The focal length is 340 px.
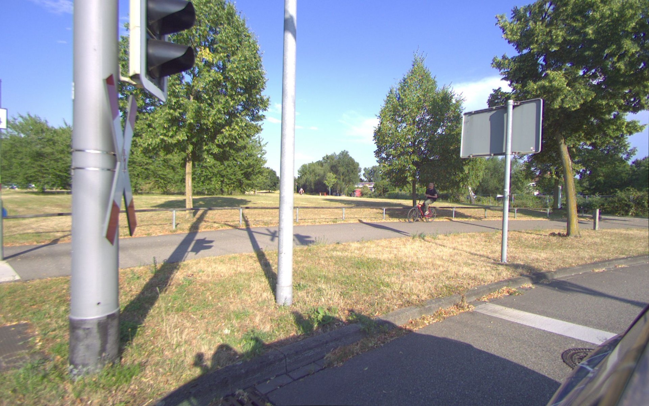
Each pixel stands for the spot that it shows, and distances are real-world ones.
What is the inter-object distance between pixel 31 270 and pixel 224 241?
13.4 ft

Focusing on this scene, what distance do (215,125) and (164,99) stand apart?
9800 millimetres

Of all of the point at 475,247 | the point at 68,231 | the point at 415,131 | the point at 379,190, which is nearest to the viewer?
the point at 475,247

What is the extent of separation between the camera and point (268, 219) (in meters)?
14.6

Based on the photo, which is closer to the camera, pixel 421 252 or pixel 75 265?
pixel 75 265

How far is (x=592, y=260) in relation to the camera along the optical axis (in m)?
7.42

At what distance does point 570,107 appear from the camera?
384 inches

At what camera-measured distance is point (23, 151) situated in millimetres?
33244

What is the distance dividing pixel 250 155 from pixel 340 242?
109 feet

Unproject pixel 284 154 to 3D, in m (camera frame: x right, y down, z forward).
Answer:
(-0.45, -0.54, 4.22)

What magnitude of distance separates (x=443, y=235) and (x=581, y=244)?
3.91 meters

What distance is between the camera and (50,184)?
3660 centimetres

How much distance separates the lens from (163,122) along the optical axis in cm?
1134

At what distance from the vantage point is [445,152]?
17.6 meters

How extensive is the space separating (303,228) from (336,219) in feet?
9.89

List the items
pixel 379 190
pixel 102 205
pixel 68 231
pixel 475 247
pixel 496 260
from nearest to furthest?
pixel 496 260, pixel 475 247, pixel 68 231, pixel 102 205, pixel 379 190

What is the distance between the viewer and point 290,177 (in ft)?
13.8

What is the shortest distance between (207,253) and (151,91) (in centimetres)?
536

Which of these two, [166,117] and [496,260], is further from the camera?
[166,117]

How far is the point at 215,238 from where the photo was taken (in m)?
9.75

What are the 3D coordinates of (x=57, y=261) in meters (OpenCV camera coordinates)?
(-5.25, 1.20, 6.70)

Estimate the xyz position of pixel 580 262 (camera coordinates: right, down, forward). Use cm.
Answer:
(550, 129, 709)

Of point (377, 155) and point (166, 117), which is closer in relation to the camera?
point (166, 117)
